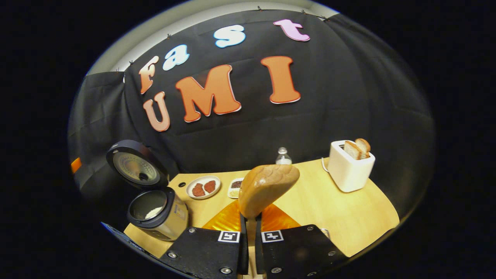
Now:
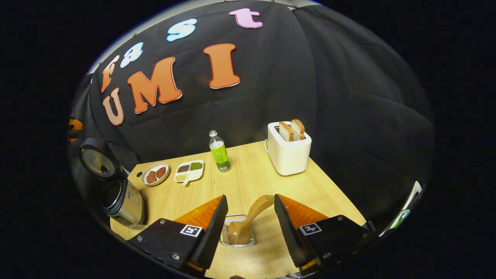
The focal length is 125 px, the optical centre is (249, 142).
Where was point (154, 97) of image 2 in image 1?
[209, 106]
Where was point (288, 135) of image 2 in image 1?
[357, 154]
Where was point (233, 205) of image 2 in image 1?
[299, 221]
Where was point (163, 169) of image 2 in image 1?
[213, 182]
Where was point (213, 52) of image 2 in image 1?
[271, 64]
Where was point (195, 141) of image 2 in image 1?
[251, 156]
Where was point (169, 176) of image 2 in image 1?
[220, 191]
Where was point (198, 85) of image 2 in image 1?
[258, 98]
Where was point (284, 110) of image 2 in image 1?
[339, 129]
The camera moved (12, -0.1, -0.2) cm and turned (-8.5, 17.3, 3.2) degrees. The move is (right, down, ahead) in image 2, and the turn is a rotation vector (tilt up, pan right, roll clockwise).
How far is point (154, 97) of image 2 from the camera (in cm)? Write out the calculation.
Same point in image 1: (209, 106)
Lens distortion: too large to triangulate
Depth ≈ 50.6 cm
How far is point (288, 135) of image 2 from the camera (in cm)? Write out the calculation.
Same point in image 1: (357, 154)
Lens distortion: too large to triangulate
Depth ≈ 38.5 cm
